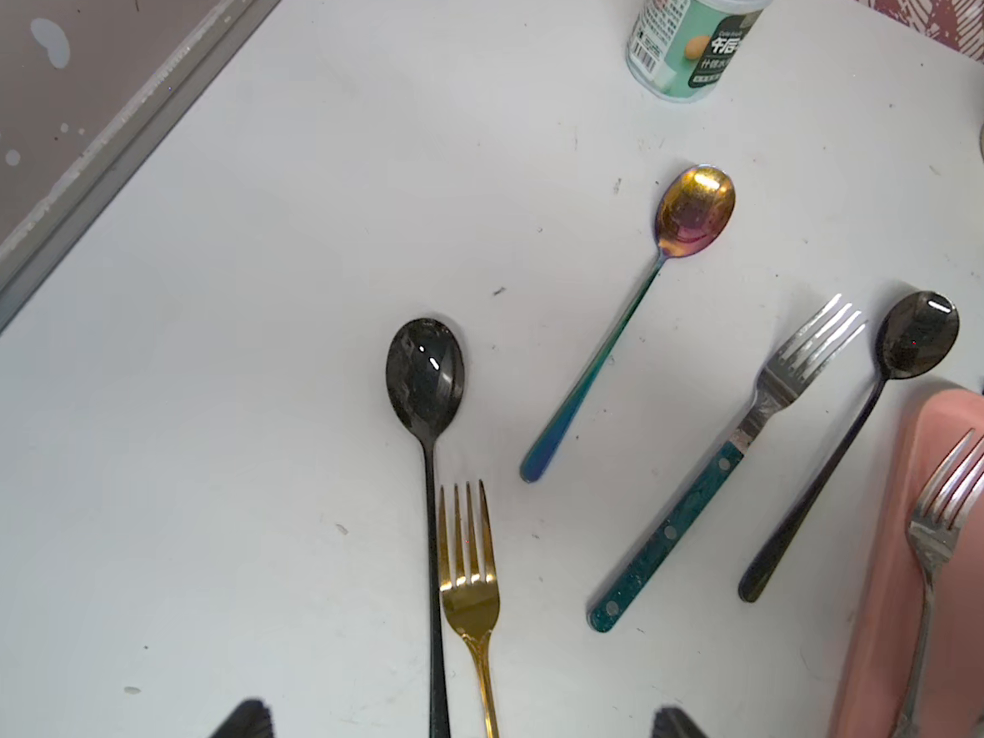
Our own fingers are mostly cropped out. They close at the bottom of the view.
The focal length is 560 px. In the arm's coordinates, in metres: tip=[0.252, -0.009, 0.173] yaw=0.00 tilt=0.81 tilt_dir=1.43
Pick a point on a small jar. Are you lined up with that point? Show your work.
Small jar: pixel (698, 16)
Where the gripper would land, going straight down: (411, 659)
Offset right in the picture ≈ 0.151 m
Offset up in the picture ≈ 0.320 m
Picture right, in the arm's axes = (cos(yaw), sin(yaw)) = (cos(0.00), sin(0.00)) = (1.000, 0.000)
Picture up, in the arm's axes = (-sin(yaw), cos(yaw)) = (0.000, 1.000)
Move = offset right · picture right + offset up · picture up = 0.151 · (1.000, 0.000) + 0.320 · (0.000, 1.000) = (0.151, 0.320) m
Goal = tip + move = (0.252, -0.009) + (0.151, 0.320) = (0.403, 0.311) m
Distance to move = √(0.151² + 0.320²) = 0.354 m
Lined up (within 0.02 m)? 0.354 ≥ 0.02, so no
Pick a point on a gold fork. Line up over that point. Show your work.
Gold fork: pixel (467, 598)
Where the gripper would land, going straight down: (411, 659)
Offset right in the picture ≈ 0.025 m
Offset up in the picture ≈ 0.024 m
Picture right, in the arm's axes = (cos(yaw), sin(yaw)) = (cos(0.00), sin(0.00)) = (1.000, 0.000)
Picture up, in the arm's axes = (-sin(yaw), cos(yaw)) = (0.000, 1.000)
Move = offset right · picture right + offset up · picture up = 0.025 · (1.000, 0.000) + 0.024 · (0.000, 1.000) = (0.025, 0.024) m
Goal = tip + move = (0.252, -0.009) + (0.025, 0.024) = (0.277, 0.015) m
Distance to move = √(0.025² + 0.024²) = 0.035 m
Lined up before moving (within 0.02 m)? 0.035 ≥ 0.02, so no
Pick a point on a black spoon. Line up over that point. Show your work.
Black spoon: pixel (426, 372)
Where the gripper would land, going straight down: (411, 659)
Offset right in the picture ≈ 0.002 m
Offset up in the picture ≈ 0.121 m
Picture right, in the arm's axes = (cos(yaw), sin(yaw)) = (cos(0.00), sin(0.00)) = (1.000, 0.000)
Picture up, in the arm's axes = (-sin(yaw), cos(yaw)) = (0.000, 1.000)
Move = offset right · picture right + offset up · picture up = 0.002 · (1.000, 0.000) + 0.121 · (0.000, 1.000) = (0.002, 0.121) m
Goal = tip + move = (0.252, -0.009) + (0.002, 0.121) = (0.254, 0.112) m
Distance to move = √(0.002² + 0.121²) = 0.121 m
Lined up before moving (within 0.02 m)? 0.121 ≥ 0.02, so no
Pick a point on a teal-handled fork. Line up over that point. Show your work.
Teal-handled fork: pixel (686, 515)
Where the gripper would land, going straight down: (411, 659)
Offset right in the picture ≈ 0.134 m
Offset up in the picture ≈ 0.061 m
Picture right, in the arm's axes = (cos(yaw), sin(yaw)) = (cos(0.00), sin(0.00)) = (1.000, 0.000)
Picture up, in the arm's axes = (-sin(yaw), cos(yaw)) = (0.000, 1.000)
Move = offset right · picture right + offset up · picture up = 0.134 · (1.000, 0.000) + 0.061 · (0.000, 1.000) = (0.134, 0.061) m
Goal = tip + move = (0.252, -0.009) + (0.134, 0.061) = (0.386, 0.052) m
Distance to move = √(0.134² + 0.061²) = 0.147 m
Lined up before moving (within 0.02 m)? 0.147 ≥ 0.02, so no
